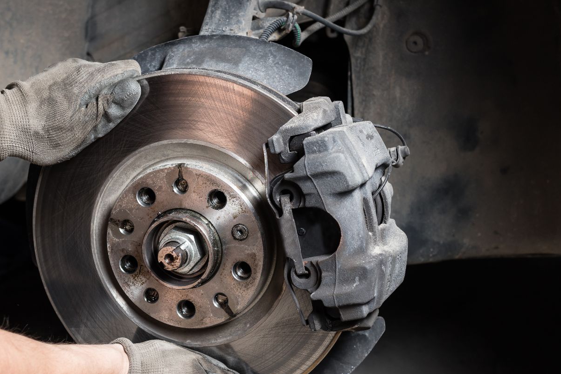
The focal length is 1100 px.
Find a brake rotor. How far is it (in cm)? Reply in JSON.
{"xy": [178, 230], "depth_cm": 97.6}
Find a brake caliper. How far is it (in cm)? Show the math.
Pixel: (338, 214)
Edge pixels: (322, 98), (353, 329)
Size in pixels = sqrt((353 - 322)^2 + (329 - 98)^2) = 233 px
Real size ≈ 19.1 cm
Depth = focal length * real size / size in pixels = 1100 * 19.1 / 233 = 90.2 cm
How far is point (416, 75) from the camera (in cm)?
116.8
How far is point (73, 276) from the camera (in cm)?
105.8
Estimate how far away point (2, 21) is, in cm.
120.2
